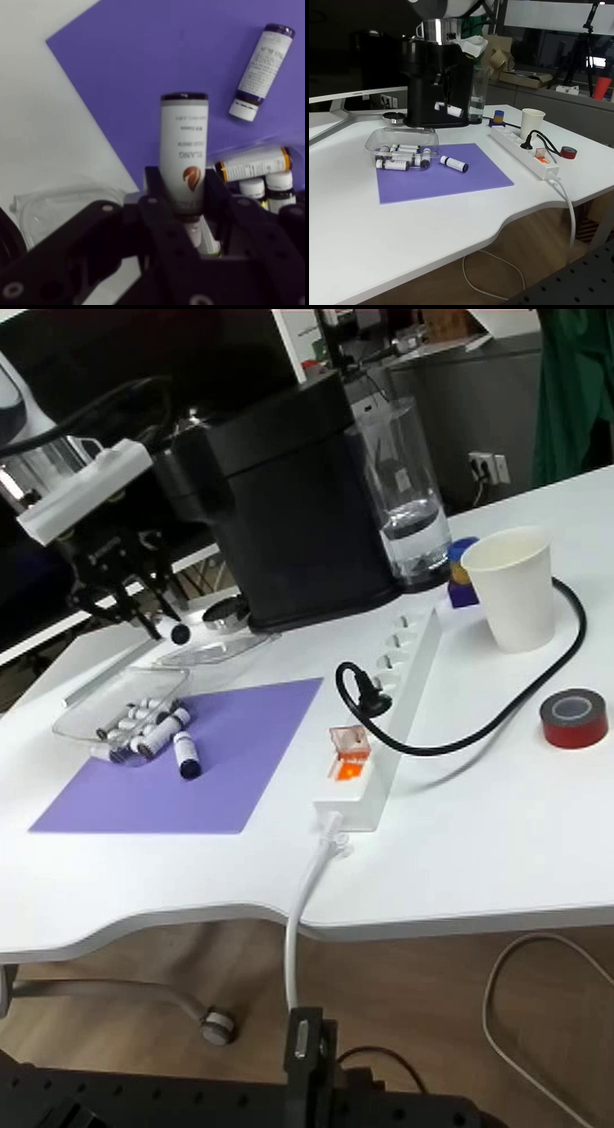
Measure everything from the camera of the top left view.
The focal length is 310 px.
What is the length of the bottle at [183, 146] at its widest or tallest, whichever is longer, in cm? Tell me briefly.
The longest visible dimension of the bottle at [183, 146] is 5.8 centimeters.
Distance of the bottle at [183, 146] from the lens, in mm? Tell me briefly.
In this image, the depth of the bottle at [183, 146] is roughly 145 millimeters.
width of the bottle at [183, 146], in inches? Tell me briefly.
The span of the bottle at [183, 146] from edge to edge is 0.9 inches.
